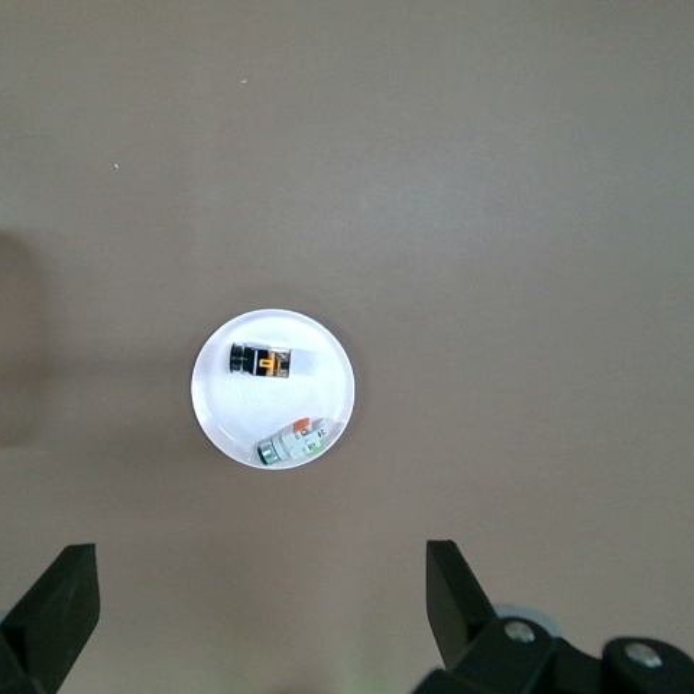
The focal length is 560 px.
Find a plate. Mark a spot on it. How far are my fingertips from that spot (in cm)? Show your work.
Where the fingertips would meet: at (261, 553), depth ~ 16.4 cm
Plate: at (242, 408), depth ~ 64.9 cm
Forward = object depth - fingertip depth = 64.9 - 16.4 = 48.5 cm
Right of the fingertips ~ -5.4 cm
Down from the fingertips ~ 0.9 cm
Straight-line distance = sqrt(forward**2 + right**2 + down**2) = sqrt(48.5**2 + (-5.4)**2 + 0.9**2) = 48.8 cm
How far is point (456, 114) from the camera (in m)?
0.603
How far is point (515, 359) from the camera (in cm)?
63.8
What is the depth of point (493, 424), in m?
0.649
